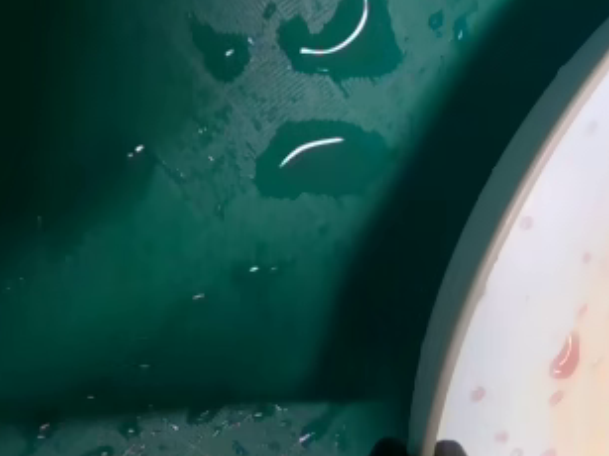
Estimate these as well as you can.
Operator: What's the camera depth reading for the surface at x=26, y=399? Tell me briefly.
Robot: The surface at x=26, y=399 appears at a camera distance of 94 mm.
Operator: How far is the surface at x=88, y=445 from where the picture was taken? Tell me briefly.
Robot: Seen from the camera, the surface at x=88, y=445 lies at a depth of 98 mm.
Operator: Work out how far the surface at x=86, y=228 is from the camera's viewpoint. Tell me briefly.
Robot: From the lens, the surface at x=86, y=228 is about 90 mm away.
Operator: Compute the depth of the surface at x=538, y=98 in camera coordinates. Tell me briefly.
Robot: The distance from the camera to the surface at x=538, y=98 is 100 mm.
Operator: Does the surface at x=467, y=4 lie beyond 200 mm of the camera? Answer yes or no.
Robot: No
